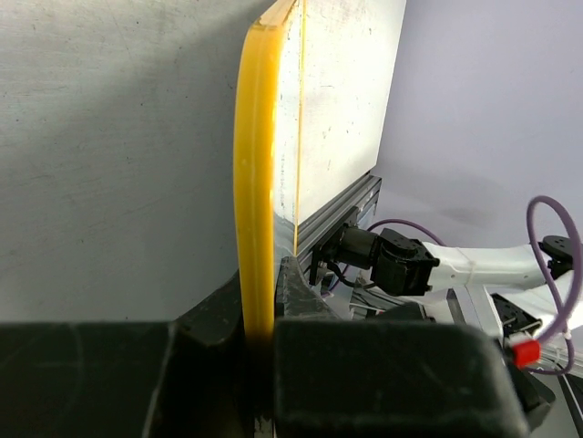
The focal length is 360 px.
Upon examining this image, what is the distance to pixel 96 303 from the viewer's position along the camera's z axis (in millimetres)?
184

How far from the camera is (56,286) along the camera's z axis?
0.161 meters

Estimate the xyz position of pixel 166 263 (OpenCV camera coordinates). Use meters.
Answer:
(-0.075, 0.026, 0.225)

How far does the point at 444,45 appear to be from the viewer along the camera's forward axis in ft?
2.214

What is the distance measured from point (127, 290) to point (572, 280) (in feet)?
1.793

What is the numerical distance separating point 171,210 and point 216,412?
0.170 m

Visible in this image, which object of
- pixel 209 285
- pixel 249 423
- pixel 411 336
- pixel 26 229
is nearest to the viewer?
pixel 411 336

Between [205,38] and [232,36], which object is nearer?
[205,38]

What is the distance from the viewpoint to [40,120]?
0.449 feet

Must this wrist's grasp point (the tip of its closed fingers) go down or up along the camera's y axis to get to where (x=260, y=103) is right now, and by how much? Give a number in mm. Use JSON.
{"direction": "up", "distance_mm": 36}

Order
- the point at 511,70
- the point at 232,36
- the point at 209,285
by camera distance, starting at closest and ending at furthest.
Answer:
the point at 232,36, the point at 209,285, the point at 511,70

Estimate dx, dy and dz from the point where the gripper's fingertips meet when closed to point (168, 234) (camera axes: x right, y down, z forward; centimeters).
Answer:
(-6.7, -0.9, 7.1)

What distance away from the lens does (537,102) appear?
643 millimetres

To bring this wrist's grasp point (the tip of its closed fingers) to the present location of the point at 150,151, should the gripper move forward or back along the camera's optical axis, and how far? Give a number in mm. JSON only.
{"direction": "forward", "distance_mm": 42}

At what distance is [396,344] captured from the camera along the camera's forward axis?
1.30 inches

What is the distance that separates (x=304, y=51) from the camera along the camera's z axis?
0.323 meters

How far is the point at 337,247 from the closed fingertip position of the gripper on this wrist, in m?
0.434

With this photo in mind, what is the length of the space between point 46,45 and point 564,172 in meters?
0.809

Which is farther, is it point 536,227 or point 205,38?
point 536,227

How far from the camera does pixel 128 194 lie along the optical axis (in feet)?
0.607

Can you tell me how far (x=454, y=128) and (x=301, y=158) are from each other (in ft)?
1.599

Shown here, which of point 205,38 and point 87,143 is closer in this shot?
point 87,143

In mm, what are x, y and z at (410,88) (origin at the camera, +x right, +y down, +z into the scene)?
(257, -273, 728)

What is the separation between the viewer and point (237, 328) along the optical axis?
7.6 cm

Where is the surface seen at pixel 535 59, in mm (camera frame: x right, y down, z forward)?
(442, -286, 624)

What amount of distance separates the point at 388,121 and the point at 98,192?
707 mm

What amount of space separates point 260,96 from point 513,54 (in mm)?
764
